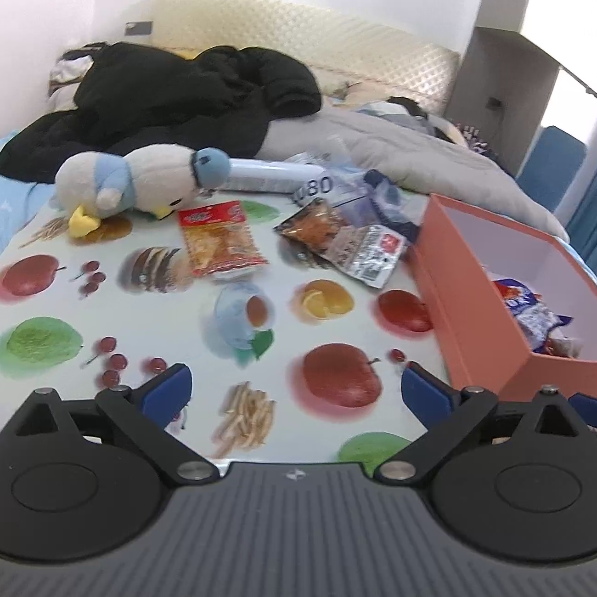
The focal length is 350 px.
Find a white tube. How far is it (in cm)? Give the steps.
Pixel: (275, 175)
Edges: (274, 193), (276, 161)
Size in the image = √((276 − 274)² + (193 − 161)²) = 32 px
Real size ≈ 5.9 cm
Depth = focal length × real size / size in the image = 350 × 5.9 / 32 = 64.5 cm
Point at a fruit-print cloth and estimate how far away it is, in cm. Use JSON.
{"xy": [45, 294], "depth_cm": 32.5}
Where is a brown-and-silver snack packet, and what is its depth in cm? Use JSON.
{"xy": [341, 241], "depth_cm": 49.3}
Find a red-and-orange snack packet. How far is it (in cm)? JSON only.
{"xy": [220, 241], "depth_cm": 46.5}
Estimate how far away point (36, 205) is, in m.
0.449
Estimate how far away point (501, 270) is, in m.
0.578
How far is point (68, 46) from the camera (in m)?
1.216
